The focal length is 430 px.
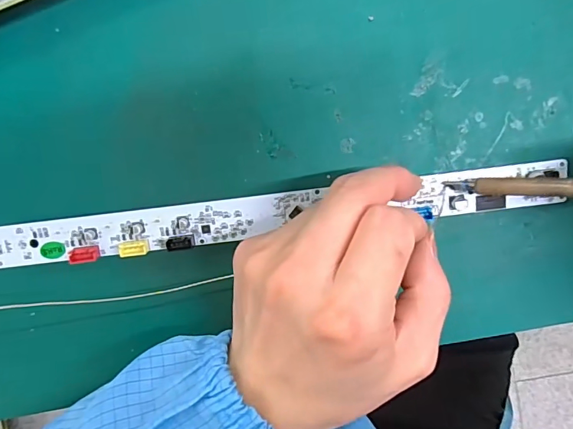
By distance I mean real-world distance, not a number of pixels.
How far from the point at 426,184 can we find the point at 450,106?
0.138 ft

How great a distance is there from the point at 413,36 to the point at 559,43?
2.83 inches

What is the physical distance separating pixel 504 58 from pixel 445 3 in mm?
40

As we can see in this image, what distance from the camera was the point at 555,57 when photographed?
21.5cm

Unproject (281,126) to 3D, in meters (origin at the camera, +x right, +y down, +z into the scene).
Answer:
(-0.002, -0.045, 0.219)

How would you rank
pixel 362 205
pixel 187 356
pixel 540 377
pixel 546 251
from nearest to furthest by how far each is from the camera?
pixel 362 205
pixel 187 356
pixel 546 251
pixel 540 377

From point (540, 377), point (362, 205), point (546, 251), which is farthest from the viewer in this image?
point (540, 377)

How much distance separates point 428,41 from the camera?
21.4cm

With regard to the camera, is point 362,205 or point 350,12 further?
point 350,12

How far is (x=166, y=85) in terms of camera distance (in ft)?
0.715

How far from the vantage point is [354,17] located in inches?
8.37

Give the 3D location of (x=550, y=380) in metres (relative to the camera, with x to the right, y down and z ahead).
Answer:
(0.607, 0.382, 1.002)

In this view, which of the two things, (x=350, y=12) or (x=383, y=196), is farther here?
(x=350, y=12)

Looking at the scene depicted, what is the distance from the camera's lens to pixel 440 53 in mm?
214

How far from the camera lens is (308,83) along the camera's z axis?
21.7 centimetres

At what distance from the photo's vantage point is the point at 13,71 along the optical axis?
21.5 cm

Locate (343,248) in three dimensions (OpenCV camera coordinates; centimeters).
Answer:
(2.1, 1.2, 15.8)

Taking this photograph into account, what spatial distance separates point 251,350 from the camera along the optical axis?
177 mm

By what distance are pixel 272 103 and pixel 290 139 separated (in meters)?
0.020

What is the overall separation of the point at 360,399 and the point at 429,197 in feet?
0.332

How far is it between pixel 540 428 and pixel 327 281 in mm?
1131

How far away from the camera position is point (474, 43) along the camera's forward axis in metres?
0.214

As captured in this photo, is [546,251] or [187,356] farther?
[546,251]
